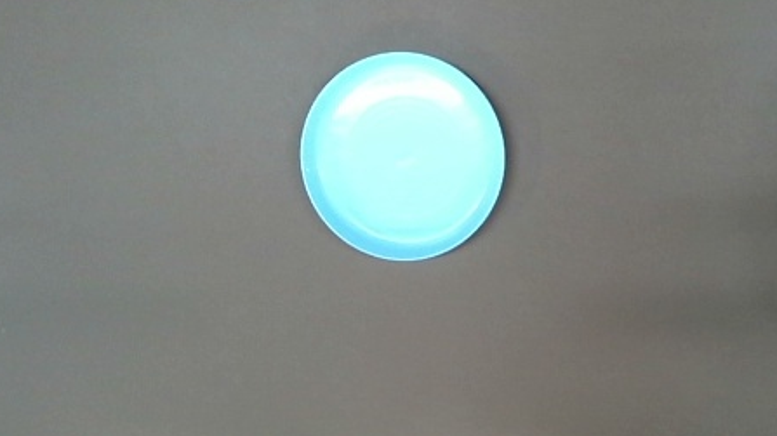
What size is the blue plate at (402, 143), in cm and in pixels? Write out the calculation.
Real span ≈ 18.5 cm
Edges: (403, 52), (403, 259)
Span in pixels = 259 - 52 = 207 px
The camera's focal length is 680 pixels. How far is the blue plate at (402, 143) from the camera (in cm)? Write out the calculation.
Distance from the camera = focal length * real span / span in pixels = 680 * 18.5 / 207 = 60.8 cm
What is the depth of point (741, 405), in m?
0.632
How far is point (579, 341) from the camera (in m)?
0.636
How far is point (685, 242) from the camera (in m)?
0.610
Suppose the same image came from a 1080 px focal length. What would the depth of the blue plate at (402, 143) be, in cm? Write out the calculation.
Distance from the camera = focal length * real span / span in pixels = 1080 * 18.5 / 207 = 96.5 cm
